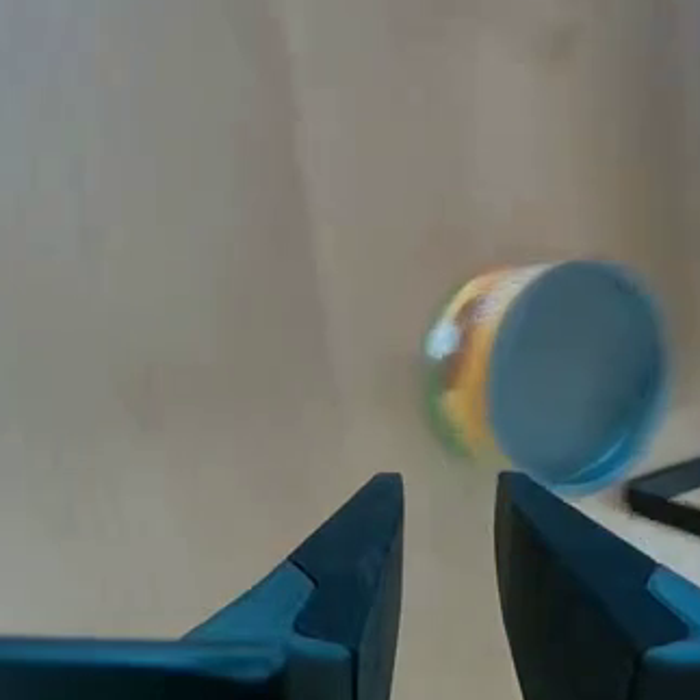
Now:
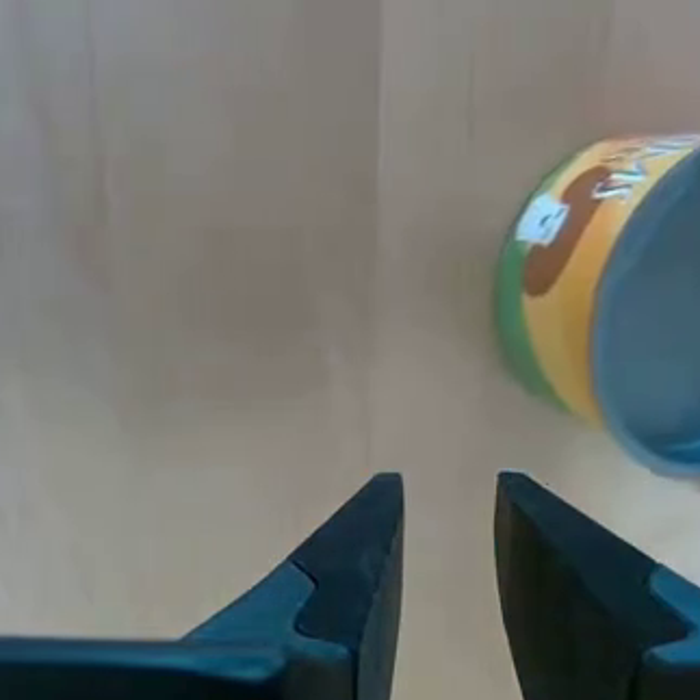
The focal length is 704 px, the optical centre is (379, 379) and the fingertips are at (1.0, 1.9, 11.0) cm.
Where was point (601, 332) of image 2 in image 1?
[493, 409]
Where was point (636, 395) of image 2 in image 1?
[530, 444]
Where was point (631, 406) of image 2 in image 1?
[528, 452]
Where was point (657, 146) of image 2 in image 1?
[512, 280]
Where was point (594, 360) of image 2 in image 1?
[494, 426]
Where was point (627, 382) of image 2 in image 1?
[522, 437]
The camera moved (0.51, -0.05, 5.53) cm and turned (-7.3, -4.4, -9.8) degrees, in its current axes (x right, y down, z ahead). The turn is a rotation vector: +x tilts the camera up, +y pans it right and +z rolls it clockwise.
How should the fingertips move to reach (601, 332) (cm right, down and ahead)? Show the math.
Same point in image 1: (493, 409)
Lens distortion: small
Corrected for the turn = (493, 409) rotated by (7.3, 4.4, 9.8) degrees = (550, 343)
Shift in x = 550 - 601 = -51 px
Pixels from centre = 550 - 379 = 171 px
Depth = (focal length · move right - pixels from centre · move ahead) / shift = (704 · 0.51 - 171 · 5.53) / (-51) = (359.04 - 945.63) / (-51) = -586.59 / (-51) = 11.5 cm
Right of the camera = (x - centre x) · depth / focal length = (601 - 379) · 11.5 / 704 = 3.6 cm
Down from the camera = (y - centre y) · depth / focal length = (332 - 379) · 11.5 / 704 = -0.8 cm
Offset = (right, down, depth) - fingertips = (3.6, -0.8, 11.5) - (1.0, 1.9, 11.0) = (2.6, -2.7, 0.5) cm
Is that point where the fingertips would close? no
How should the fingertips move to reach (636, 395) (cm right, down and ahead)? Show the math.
Same point in image 1: (530, 444)
Lens distortion: small
Corrected for the turn = (530, 444) rotated by (7.3, 4.4, 9.8) degrees = (580, 385)
Shift in x = 580 - 636 = -56 px
Pixels from centre = 580 - 379 = 201 px
Depth = (focal length · move right - pixels from centre · move ahead) / shift = (704 · 0.51 - 201 · 5.53) / (-56) = (359.04 - 1111.53) / (-56) = -752.49 / (-56) = 13.4 cm
Right of the camera = (x - centre x) · depth / focal length = (636 - 379) · 13.4 / 704 = 4.9 cm
Down from the camera = (y - centre y) · depth / focal length = (395 - 379) · 13.4 / 704 = 0.3 cm
Offset = (right, down, depth) - fingertips = (4.9, 0.3, 13.4) - (1.0, 1.9, 11.0) = (3.9, -1.6, 2.4) cm
Is that point where the fingertips would close? no
